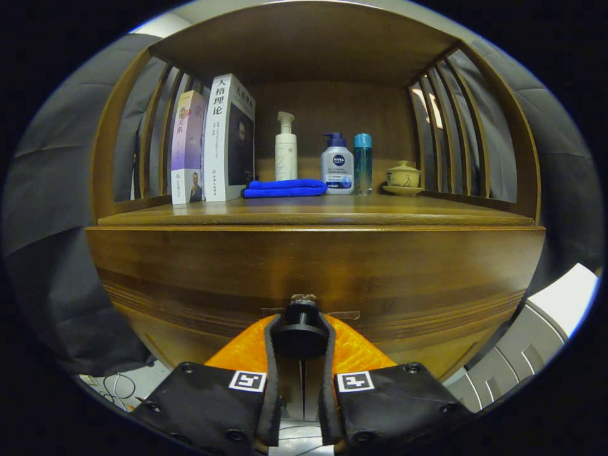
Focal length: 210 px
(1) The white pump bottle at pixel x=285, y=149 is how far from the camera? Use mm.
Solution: 365
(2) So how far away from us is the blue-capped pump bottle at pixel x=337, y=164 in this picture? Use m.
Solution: 0.361
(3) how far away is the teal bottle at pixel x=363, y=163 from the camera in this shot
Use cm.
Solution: 37.6
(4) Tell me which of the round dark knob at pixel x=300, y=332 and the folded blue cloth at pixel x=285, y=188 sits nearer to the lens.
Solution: round dark knob
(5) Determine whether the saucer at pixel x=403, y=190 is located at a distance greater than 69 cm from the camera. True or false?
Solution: false
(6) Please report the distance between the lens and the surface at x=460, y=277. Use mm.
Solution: 146
